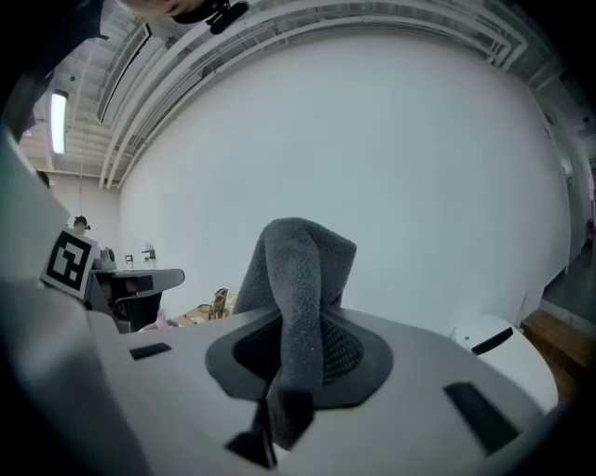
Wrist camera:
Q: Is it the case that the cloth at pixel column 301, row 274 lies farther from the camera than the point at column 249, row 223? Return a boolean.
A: false
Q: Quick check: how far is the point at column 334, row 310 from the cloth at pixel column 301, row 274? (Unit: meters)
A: approx. 0.035 m
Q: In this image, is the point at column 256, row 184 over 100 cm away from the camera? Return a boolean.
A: false
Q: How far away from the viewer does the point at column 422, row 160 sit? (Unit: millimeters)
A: approx. 405 mm
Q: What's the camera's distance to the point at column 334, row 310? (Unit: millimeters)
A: approx. 90 mm
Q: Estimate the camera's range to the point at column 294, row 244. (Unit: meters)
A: approx. 0.101 m
